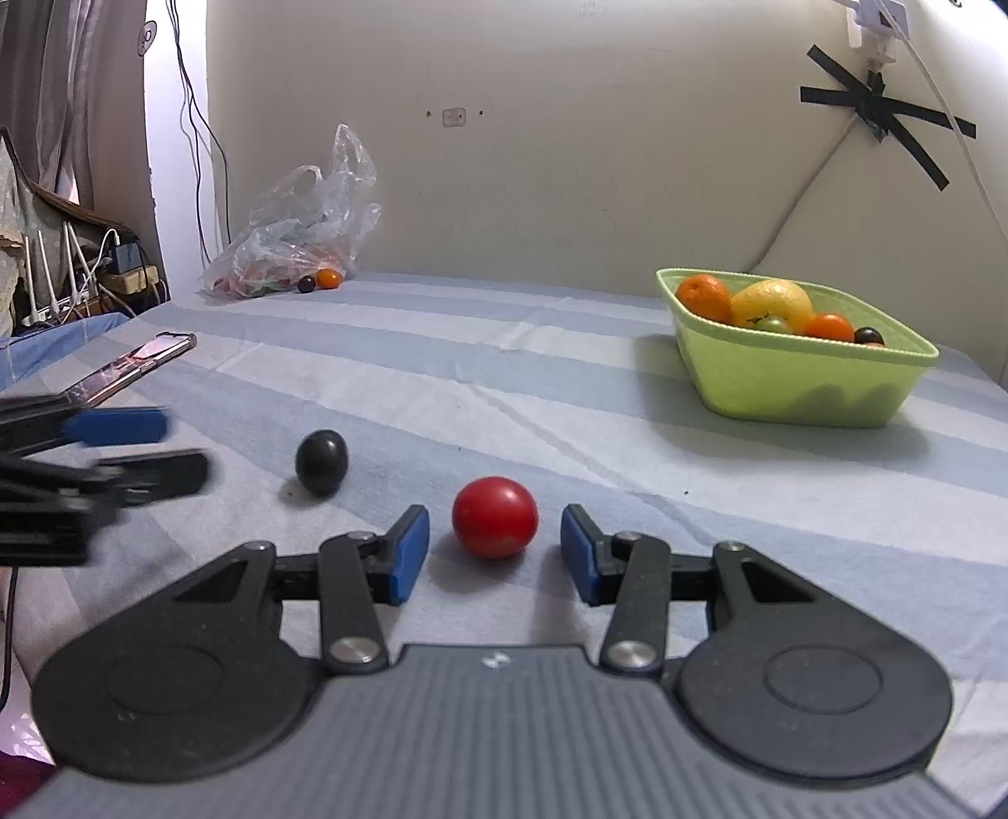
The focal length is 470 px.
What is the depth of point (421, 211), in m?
0.591
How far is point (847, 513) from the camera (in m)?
0.154
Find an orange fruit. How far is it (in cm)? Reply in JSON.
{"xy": [701, 294], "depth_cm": 24.9}
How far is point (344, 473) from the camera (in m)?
0.197
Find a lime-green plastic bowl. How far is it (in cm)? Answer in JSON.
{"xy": [747, 373], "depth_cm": 20.6}
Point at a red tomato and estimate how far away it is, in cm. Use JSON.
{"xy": [495, 516], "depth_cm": 14.1}
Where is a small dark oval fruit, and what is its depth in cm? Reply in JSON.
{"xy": [866, 334], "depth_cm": 20.9}
